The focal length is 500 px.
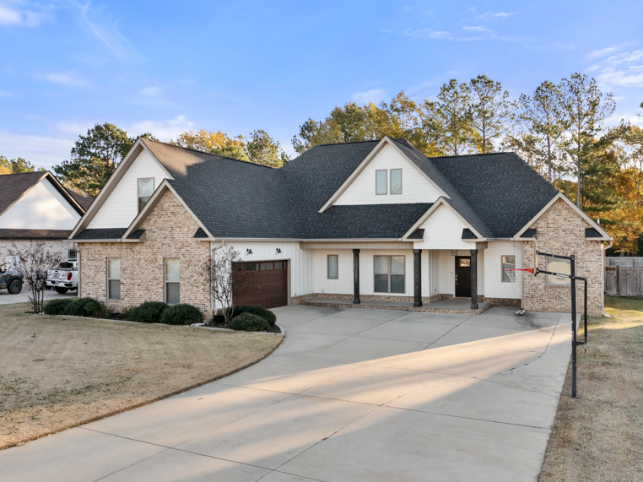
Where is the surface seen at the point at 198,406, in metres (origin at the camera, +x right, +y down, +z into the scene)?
(-2.22, 2.99, 8.89)

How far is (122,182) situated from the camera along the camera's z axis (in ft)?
71.2

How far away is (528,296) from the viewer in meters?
20.5

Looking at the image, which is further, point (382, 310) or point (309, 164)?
point (309, 164)

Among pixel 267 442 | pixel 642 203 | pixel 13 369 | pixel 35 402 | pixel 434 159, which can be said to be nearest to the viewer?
pixel 267 442

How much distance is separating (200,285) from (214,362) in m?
6.78

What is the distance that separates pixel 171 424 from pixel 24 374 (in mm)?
5137

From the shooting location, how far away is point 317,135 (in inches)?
2163

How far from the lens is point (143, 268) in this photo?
19.9 metres

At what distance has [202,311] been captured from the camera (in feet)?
59.8

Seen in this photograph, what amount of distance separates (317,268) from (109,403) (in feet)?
51.9

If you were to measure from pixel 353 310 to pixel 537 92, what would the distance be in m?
27.5

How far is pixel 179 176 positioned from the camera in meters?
20.0

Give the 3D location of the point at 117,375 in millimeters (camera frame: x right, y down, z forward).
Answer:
(-4495, 2964, 10870)

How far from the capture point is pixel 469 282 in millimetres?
23116

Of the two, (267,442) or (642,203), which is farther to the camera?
(642,203)

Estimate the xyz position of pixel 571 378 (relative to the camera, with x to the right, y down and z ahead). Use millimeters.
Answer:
(5324, 2931, 10547)

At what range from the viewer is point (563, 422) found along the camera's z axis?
7.95 meters

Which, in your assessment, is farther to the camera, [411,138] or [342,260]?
[411,138]

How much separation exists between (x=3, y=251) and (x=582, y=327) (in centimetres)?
3258

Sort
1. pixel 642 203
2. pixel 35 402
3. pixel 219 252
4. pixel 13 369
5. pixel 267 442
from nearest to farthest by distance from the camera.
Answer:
pixel 267 442 < pixel 35 402 < pixel 13 369 < pixel 219 252 < pixel 642 203

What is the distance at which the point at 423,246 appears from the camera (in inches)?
825

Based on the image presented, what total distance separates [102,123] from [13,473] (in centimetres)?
5045
